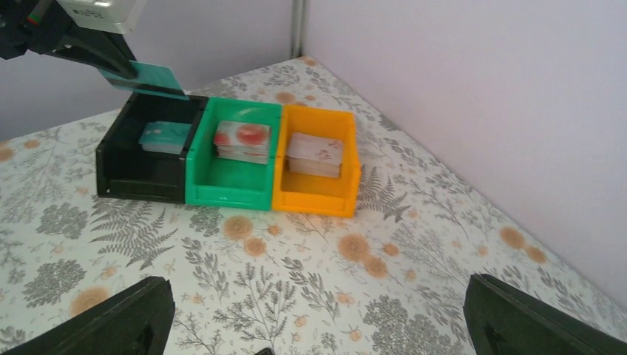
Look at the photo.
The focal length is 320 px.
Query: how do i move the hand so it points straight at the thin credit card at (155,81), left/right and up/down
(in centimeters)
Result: left: 17, then up: 3
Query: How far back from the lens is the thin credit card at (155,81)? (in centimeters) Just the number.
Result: 31
